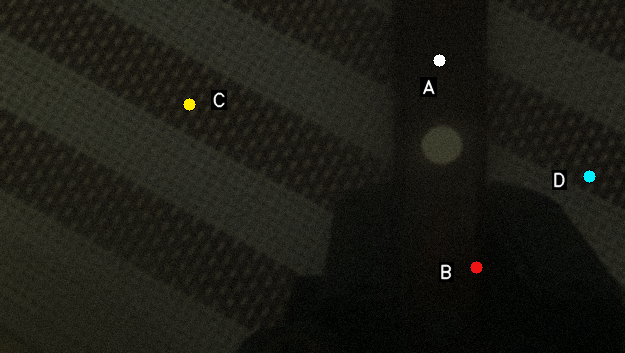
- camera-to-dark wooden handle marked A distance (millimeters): 88
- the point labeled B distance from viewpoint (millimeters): 84
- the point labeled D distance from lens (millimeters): 106
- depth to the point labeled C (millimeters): 115
